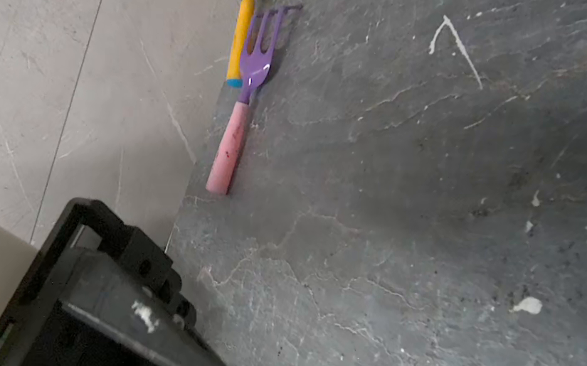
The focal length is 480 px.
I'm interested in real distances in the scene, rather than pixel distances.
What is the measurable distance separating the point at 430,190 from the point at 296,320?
147 mm

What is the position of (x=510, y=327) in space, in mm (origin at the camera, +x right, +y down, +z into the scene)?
(106, 71, 267)

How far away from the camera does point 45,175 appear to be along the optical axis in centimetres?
64.6

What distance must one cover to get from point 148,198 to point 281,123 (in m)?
0.324

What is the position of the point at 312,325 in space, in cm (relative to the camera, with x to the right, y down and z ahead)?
(1.2, 10.7, 38.1)

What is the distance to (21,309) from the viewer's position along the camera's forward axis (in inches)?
5.71

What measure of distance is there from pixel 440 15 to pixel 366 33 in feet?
0.248

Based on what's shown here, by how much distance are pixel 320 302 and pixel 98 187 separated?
449 millimetres

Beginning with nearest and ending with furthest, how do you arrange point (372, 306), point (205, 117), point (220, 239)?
1. point (372, 306)
2. point (220, 239)
3. point (205, 117)

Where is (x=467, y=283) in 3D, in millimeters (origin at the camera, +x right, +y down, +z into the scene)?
(94, 55, 292)

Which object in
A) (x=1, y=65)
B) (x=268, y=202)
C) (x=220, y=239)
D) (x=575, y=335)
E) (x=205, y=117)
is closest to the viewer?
(x=575, y=335)

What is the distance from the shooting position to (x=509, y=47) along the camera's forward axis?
1.056 feet

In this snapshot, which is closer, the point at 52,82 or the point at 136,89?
the point at 52,82

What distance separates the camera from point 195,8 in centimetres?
70.6

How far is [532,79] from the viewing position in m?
0.303

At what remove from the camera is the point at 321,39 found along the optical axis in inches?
19.26

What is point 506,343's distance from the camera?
26.6 centimetres

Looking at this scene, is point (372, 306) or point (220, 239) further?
point (220, 239)

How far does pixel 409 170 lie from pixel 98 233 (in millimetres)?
236

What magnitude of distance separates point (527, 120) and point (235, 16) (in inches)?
20.96

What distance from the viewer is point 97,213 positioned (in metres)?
0.169

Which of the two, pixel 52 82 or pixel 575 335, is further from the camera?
pixel 52 82

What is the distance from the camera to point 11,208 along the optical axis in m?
0.631
